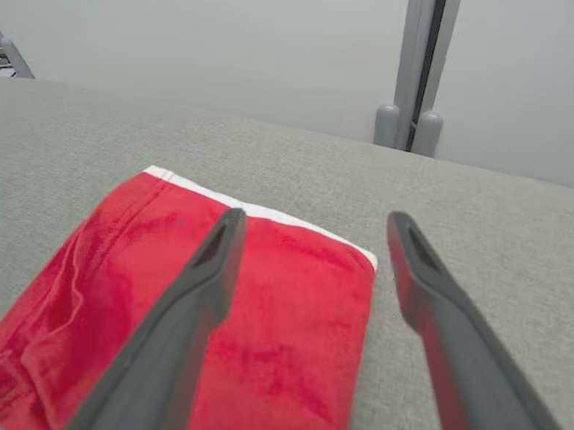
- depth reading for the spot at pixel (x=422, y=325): 0.078 metres
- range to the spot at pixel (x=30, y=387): 0.158 metres
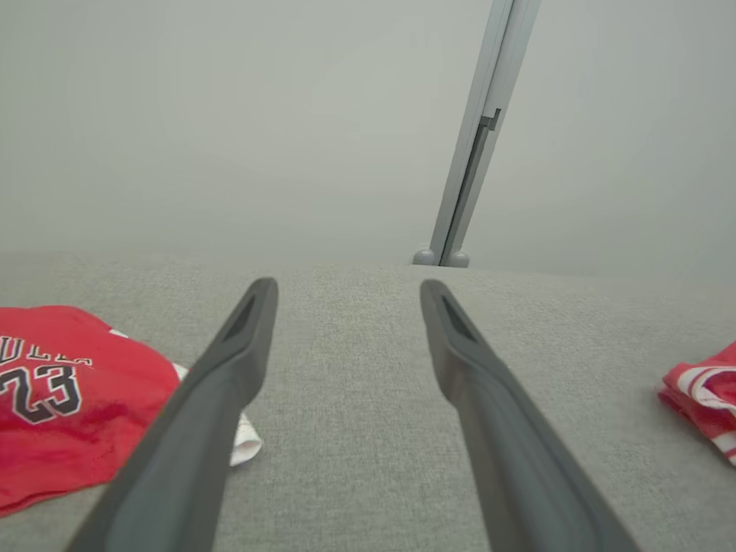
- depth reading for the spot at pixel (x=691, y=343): 0.337 metres
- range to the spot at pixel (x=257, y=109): 0.556 metres
